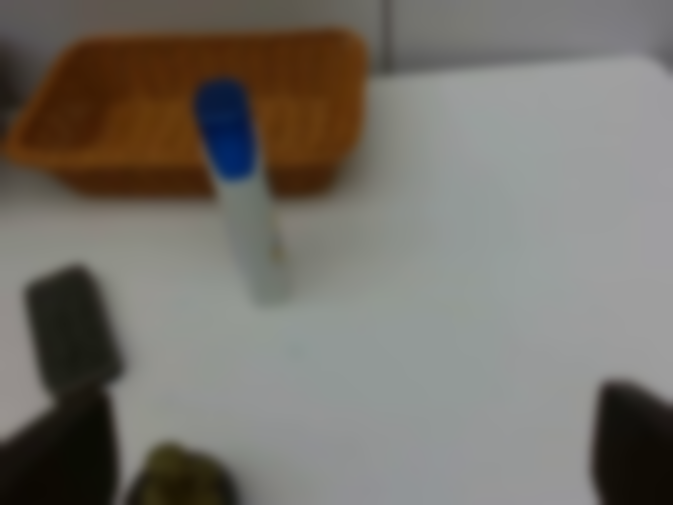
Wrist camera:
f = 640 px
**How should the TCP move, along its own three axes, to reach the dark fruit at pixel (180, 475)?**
Left: 0.077 m, then down: 0.153 m, then forward: 0.158 m

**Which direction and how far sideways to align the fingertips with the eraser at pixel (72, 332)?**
Left: 0.176 m

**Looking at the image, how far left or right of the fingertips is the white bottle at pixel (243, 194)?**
Left: 0.051 m

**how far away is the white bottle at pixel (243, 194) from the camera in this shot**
Roughly 0.382 m

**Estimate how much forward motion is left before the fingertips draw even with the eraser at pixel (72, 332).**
Roughly 0.293 m

